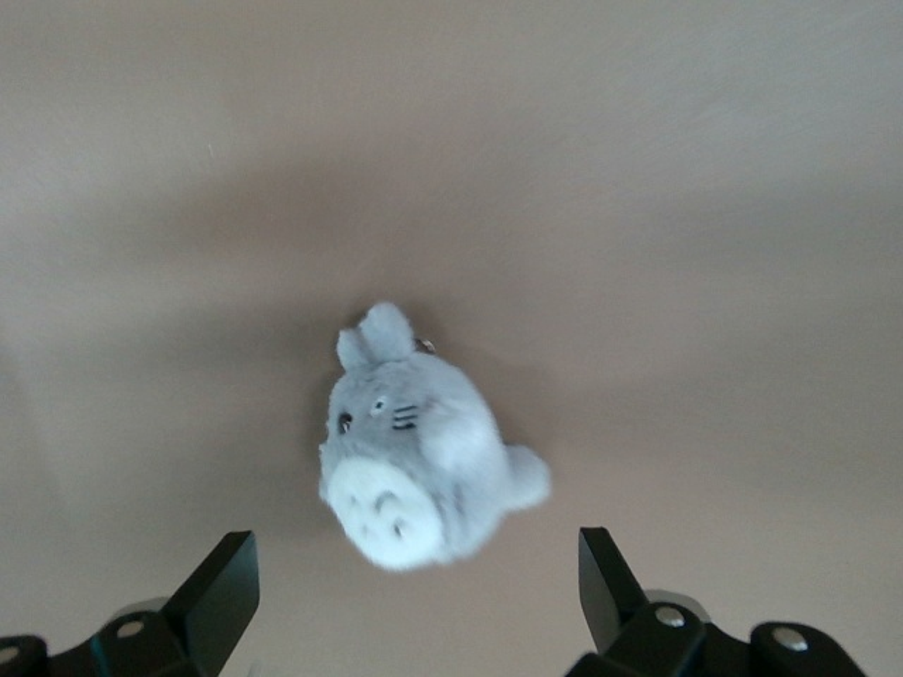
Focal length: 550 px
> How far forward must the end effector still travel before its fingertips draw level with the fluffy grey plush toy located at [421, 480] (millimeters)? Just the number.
28
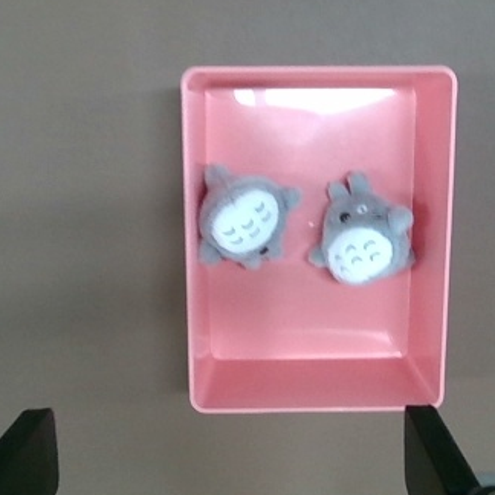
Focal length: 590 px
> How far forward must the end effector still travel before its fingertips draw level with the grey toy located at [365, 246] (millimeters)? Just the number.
400
